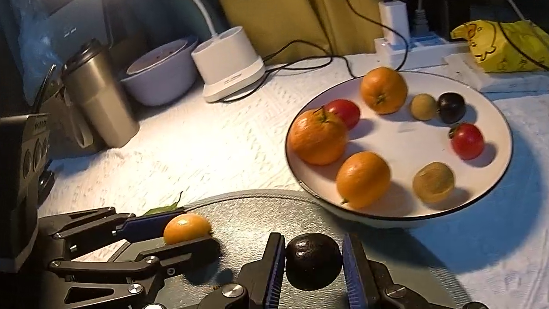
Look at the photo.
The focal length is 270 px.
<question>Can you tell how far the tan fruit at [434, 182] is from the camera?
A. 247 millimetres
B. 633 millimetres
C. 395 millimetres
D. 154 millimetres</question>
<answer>D.</answer>
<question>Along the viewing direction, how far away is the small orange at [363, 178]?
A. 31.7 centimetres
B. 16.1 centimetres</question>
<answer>B.</answer>
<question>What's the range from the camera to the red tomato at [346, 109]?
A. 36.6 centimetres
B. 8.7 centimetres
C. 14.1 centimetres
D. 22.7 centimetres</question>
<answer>D.</answer>
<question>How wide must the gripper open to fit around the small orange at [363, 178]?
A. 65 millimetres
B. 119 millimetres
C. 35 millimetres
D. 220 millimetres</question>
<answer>C.</answer>
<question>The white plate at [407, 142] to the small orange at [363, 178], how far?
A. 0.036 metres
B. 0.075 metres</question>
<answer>B.</answer>
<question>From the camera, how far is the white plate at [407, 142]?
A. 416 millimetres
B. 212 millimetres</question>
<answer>B.</answer>
